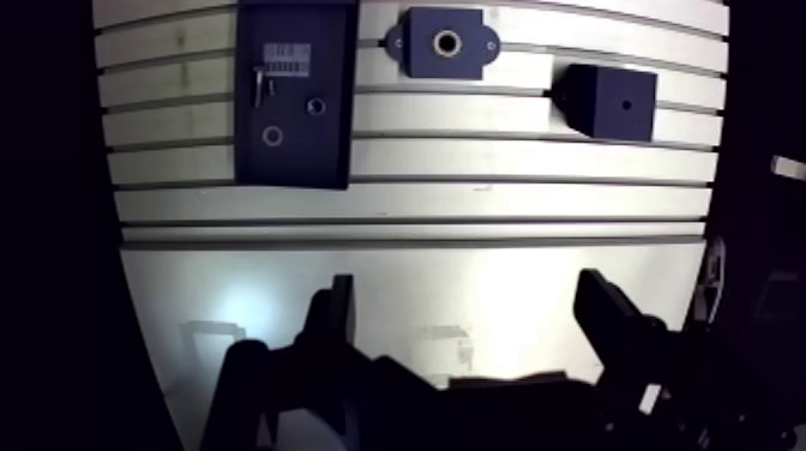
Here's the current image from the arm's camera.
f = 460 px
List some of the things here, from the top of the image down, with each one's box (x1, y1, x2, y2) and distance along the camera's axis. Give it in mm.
dark blue box: [235, 0, 359, 190], 456 mm
blue block with flanges: [385, 7, 500, 80], 440 mm
metal ring: [433, 30, 462, 58], 440 mm
metal ring: [261, 125, 283, 148], 486 mm

